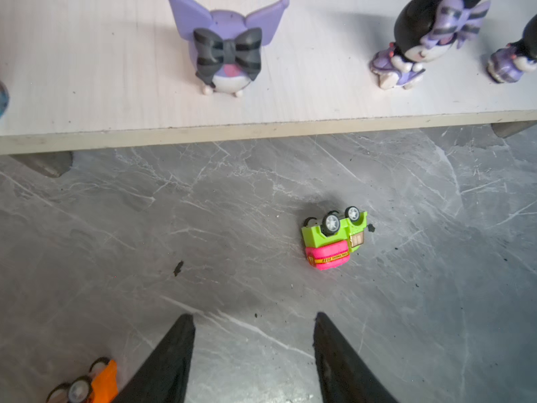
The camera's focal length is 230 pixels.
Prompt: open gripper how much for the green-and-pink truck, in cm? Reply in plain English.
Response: 3.7 cm or so.

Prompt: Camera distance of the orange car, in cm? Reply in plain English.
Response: About 11.8 cm from the camera.

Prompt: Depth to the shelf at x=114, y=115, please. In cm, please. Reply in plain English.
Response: Depth: 11.9 cm.

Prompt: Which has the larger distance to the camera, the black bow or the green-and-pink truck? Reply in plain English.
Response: The green-and-pink truck, it's more distant.

